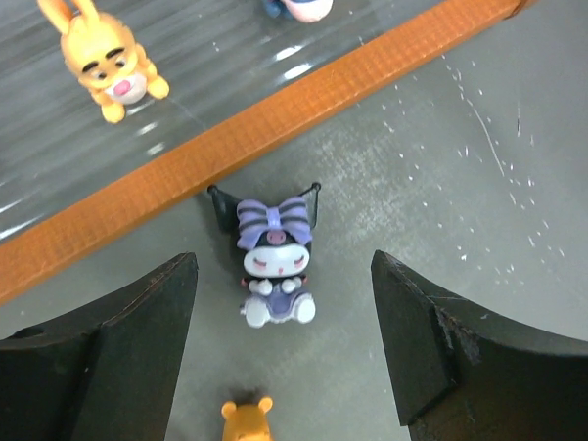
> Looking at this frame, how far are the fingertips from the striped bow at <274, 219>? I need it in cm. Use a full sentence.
The distance separating the striped bow at <274, 219> from the fingertips is 1.9 cm.
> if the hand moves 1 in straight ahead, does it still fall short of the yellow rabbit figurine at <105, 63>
Yes
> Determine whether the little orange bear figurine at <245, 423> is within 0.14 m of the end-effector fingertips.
Yes
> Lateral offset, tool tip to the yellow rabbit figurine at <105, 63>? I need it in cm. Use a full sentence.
Measured left/right from the fingertips, the yellow rabbit figurine at <105, 63> sits 5.9 cm to the left.
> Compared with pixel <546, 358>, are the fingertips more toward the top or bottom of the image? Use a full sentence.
The fingertips are nearer the top of the image than pixel <546, 358>.
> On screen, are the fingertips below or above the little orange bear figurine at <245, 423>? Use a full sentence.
The fingertips appear above the little orange bear figurine at <245, 423> in the shot.
